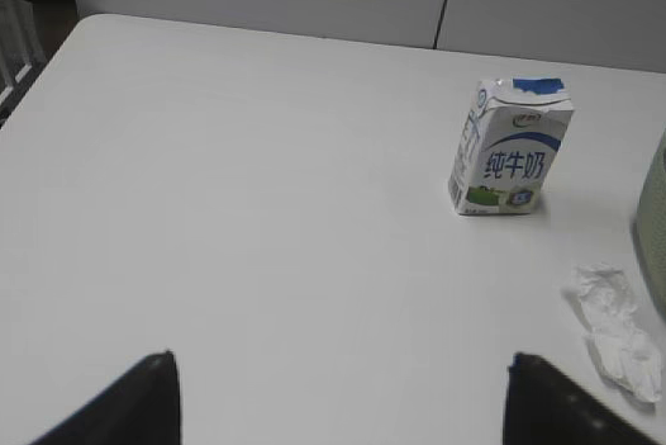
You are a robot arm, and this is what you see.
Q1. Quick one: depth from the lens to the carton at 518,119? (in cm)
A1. 45.5

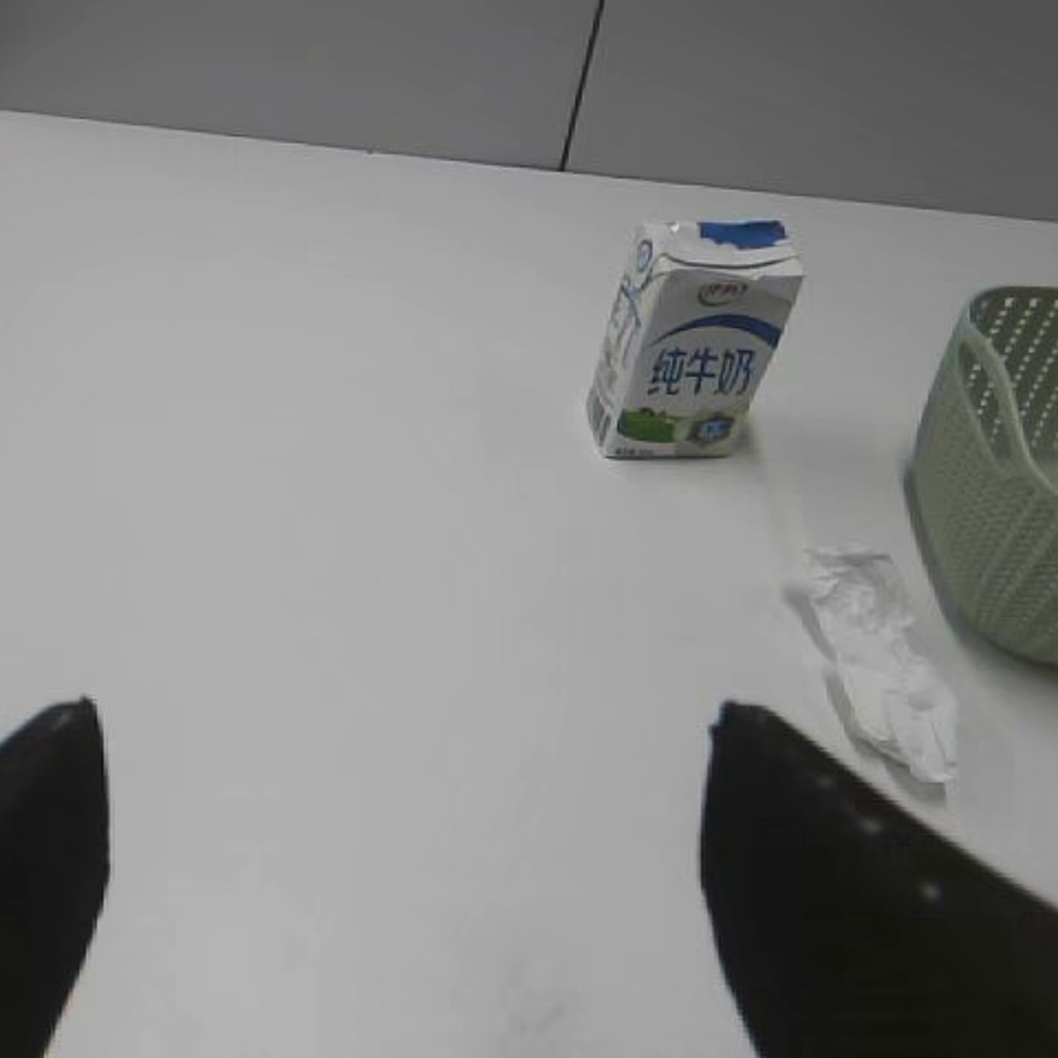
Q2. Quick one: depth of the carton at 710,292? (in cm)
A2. 45.5

